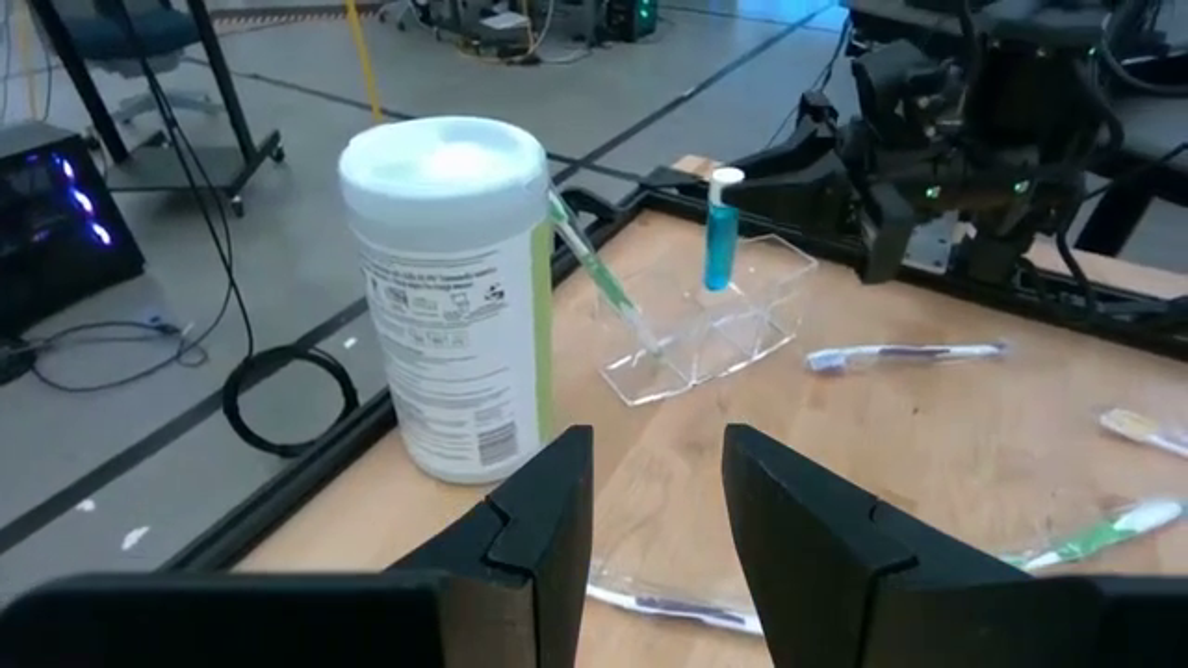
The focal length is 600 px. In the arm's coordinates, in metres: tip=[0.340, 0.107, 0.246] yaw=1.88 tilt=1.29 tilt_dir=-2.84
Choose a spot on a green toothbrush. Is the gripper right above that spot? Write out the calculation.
Green toothbrush: at (591, 256)
Spot straight below the gripper: below the image
Error right in the image: about -0.011 m
Error up in the image: about 0.298 m
Image right, in the arm's axes = (cos(yaw), sin(yaw)) = (cos(1.88), sin(1.88)) = (-0.304, 0.953)
Image up, in the arm's axes = (-sin(yaw), cos(yaw)) = (-0.953, -0.304)
Move = error right * image right + error up * image up = -0.011 * (-0.304, 0.953) + 0.298 * (-0.953, -0.304) = (-0.281, -0.101) m
Target = tip + move = (0.340, 0.107) + (-0.281, -0.101) = (0.059, 0.006) m
Length of the move = sqrt((-0.281)^2 + (-0.101)^2) = 0.299 m
Lined up (within 0.02 m)? 0.299 >= 0.02, so no
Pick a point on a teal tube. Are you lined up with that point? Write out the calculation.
Teal tube: at (719, 238)
Spot straight below the gripper: below the image
Error right in the image: about 0.081 m
Error up in the image: about 0.316 m
Image right, in the arm's axes = (cos(yaw), sin(yaw)) = (cos(1.88), sin(1.88)) = (-0.304, 0.953)
Image up, in the arm's axes = (-sin(yaw), cos(yaw)) = (-0.953, -0.304)
Move = error right * image right + error up * image up = 0.081 * (-0.304, 0.953) + 0.316 * (-0.953, -0.304) = (-0.326, -0.019) m
Target = tip + move = (0.340, 0.107) + (-0.326, -0.019) = (0.014, 0.088) m
Length of the move = sqrt((-0.326)^2 + (-0.019)^2) = 0.327 m
Lined up (within 0.02 m)? 0.327 >= 0.02, so no
